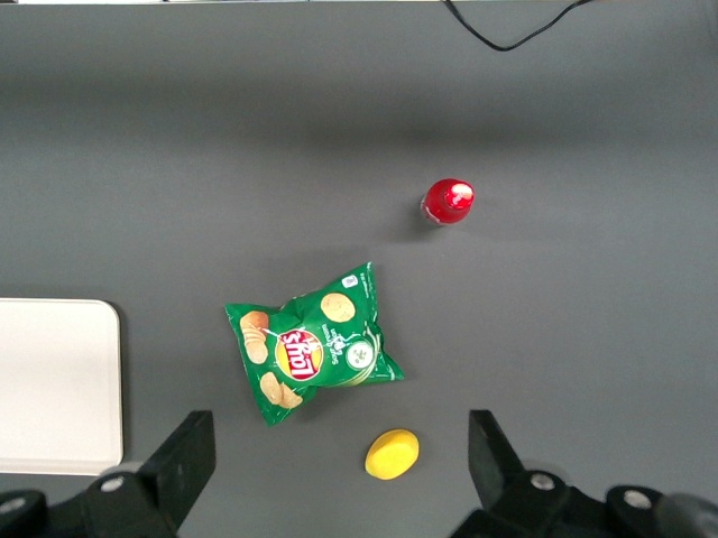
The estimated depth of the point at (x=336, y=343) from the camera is 53.3cm.
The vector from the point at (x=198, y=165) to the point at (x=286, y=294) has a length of 20.7cm.
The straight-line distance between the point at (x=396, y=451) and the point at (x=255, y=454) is 19.8cm.
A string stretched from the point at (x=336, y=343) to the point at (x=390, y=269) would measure 13.2cm.
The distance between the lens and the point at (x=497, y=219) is 60.1cm.
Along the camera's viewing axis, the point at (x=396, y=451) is 58.8cm out.
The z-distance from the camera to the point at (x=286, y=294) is 60.6cm.
